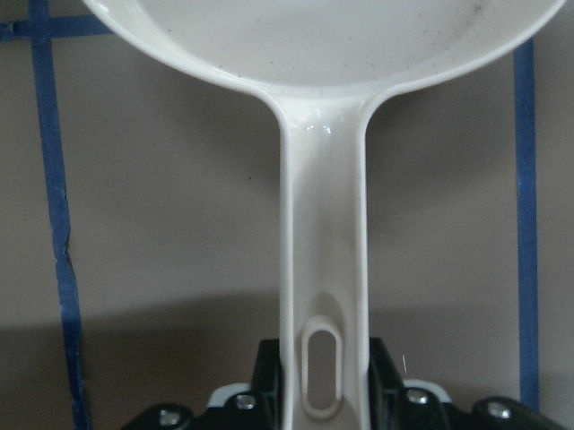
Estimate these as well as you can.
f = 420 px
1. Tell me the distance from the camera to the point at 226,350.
The z-distance from the camera to the point at 226,350 is 218 mm.
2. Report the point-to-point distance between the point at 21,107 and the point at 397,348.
The point at 397,348 lies at a distance from the point at 21,107 of about 229 mm.
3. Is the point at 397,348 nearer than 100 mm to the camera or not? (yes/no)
No.
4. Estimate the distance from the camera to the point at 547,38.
From the viewpoint of this photo, the point at 547,38 is 206 mm away.
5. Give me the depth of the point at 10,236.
The point at 10,236 appears at a camera distance of 214 mm.
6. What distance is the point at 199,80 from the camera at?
From the look of it, the point at 199,80 is 208 mm from the camera.
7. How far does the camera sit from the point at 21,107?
The camera is separated from the point at 21,107 by 210 mm.
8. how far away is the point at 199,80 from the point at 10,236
From the point at 10,236 to the point at 199,80 it is 126 mm.
